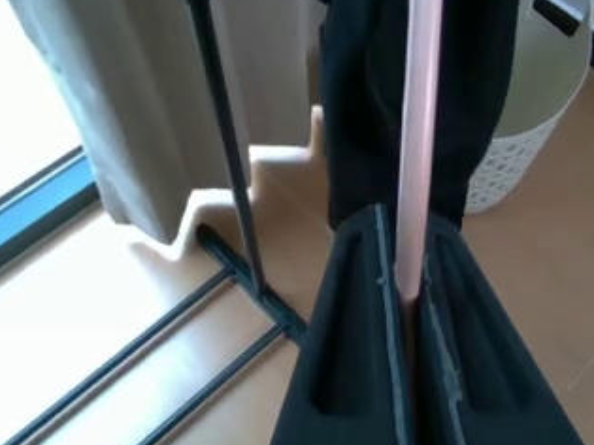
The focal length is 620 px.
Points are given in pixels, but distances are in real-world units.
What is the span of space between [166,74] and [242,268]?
1.302 feet

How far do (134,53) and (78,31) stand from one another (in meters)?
0.147

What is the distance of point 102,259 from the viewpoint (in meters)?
1.260

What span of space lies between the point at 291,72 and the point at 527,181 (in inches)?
22.30

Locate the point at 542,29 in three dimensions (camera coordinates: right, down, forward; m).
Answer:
(0.471, -0.372, 1.158)

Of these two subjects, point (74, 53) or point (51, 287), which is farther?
point (51, 287)

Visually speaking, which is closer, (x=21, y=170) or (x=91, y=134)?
(x=91, y=134)

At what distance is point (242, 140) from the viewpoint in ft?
4.054

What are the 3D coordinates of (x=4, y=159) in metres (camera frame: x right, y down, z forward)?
(-0.600, -0.129, 1.329)

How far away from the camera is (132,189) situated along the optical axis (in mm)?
1090

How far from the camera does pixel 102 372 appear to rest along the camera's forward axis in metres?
1.128

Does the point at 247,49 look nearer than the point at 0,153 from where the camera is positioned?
Yes

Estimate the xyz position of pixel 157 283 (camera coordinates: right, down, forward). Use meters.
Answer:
(-0.270, 0.120, 1.222)

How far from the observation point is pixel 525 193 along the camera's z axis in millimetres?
1293

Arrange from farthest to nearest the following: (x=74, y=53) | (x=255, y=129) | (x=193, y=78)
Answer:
(x=255, y=129) > (x=193, y=78) > (x=74, y=53)

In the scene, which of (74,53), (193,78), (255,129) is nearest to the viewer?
(74,53)

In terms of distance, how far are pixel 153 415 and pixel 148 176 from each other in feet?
1.381

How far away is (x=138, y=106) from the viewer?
0.982 metres

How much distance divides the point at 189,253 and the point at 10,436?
1.477 ft

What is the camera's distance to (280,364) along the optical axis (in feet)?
3.695

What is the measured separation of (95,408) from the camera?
3.614 feet

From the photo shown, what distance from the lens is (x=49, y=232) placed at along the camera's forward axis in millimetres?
1294

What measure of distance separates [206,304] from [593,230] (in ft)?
2.651
